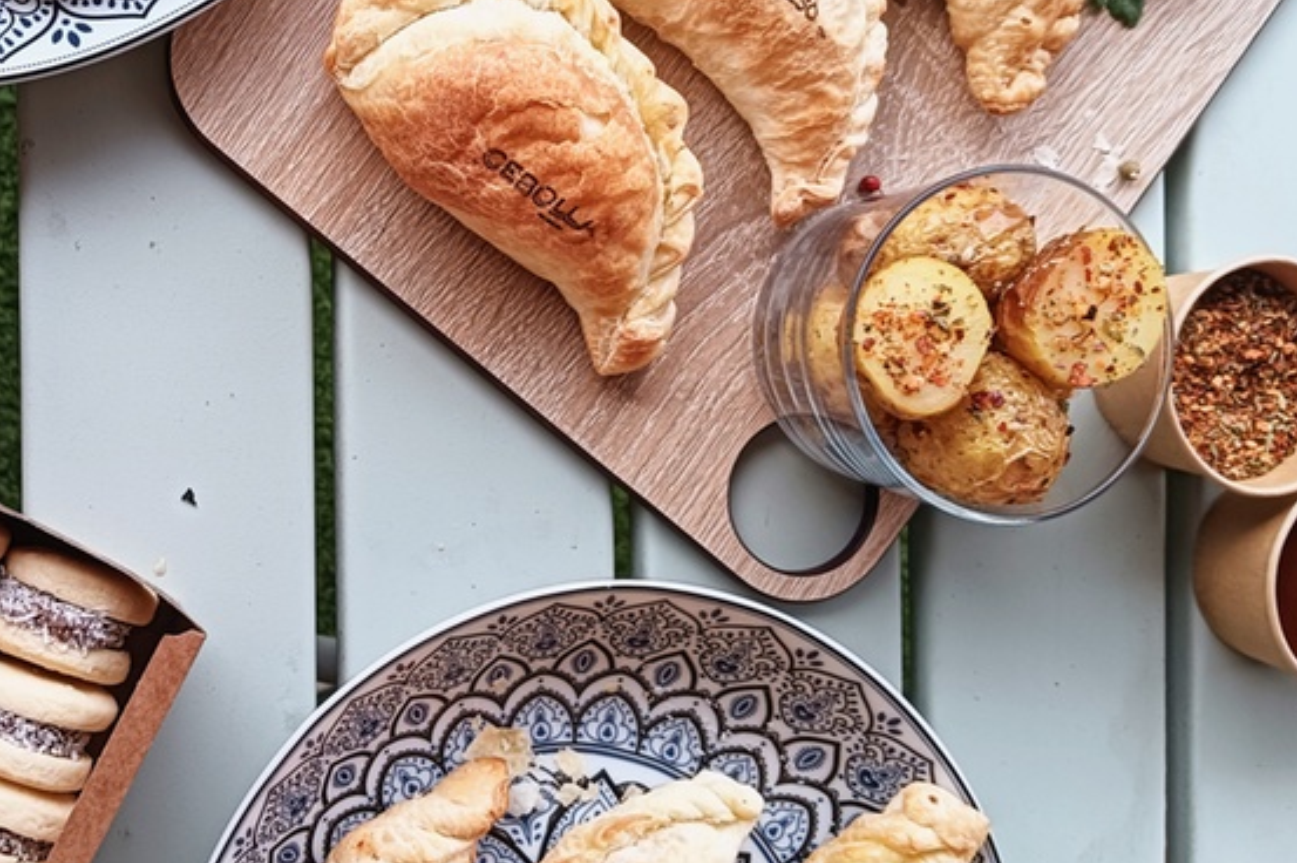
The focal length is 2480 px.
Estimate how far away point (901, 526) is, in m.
0.721
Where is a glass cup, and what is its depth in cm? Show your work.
Location: (829, 357)
Endpoints: (758, 310), (1162, 390)
Size in the image = √((1162 − 758)² + (390 − 310)²) = 412 px
True size ≈ 11.4 cm
Depth = focal length × true size / size in the image = 2480 × 11.4 / 412 = 68.6 cm
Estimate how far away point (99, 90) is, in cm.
70.4
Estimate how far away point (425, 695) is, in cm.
69.1
